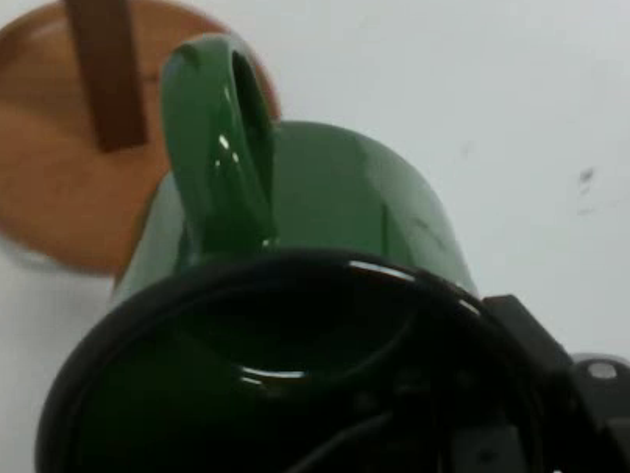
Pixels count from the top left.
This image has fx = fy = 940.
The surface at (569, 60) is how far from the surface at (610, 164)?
In the real scene, the surface at (610, 164) and the surface at (569, 60) are separated by 6.5 centimeters, point to point.
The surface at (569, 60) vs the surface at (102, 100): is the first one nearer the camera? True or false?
false
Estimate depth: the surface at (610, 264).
The photo places the surface at (610, 264) at a depth of 45.5 centimeters.
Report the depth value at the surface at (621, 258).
From the viewpoint of this photo, the surface at (621, 258) is 45.7 centimeters away.
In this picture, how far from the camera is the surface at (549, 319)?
Looking through the camera, the surface at (549, 319) is about 43.9 centimeters away.
